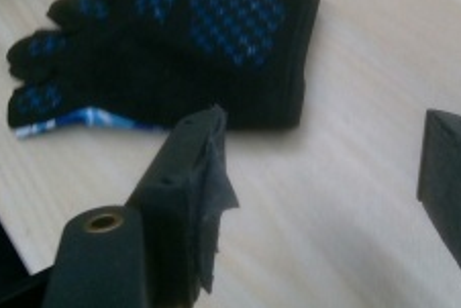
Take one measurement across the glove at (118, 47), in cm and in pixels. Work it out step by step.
Real size ~ 12.6 cm
Opposite edges: (9, 51), (308, 42)
Apparent size = sqrt((308 - 9)**2 + (51 - 42)**2) = 299 px
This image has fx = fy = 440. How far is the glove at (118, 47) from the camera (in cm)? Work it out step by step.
Distance from the camera = focal length * real size / apparent size = 440 * 12.6 / 299 = 18.5 cm
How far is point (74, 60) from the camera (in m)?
0.176
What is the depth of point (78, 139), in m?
0.168
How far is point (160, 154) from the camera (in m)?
0.082
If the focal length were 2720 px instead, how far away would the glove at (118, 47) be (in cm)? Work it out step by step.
Distance from the camera = focal length * real size / apparent size = 2720 * 12.6 / 299 = 114.6 cm
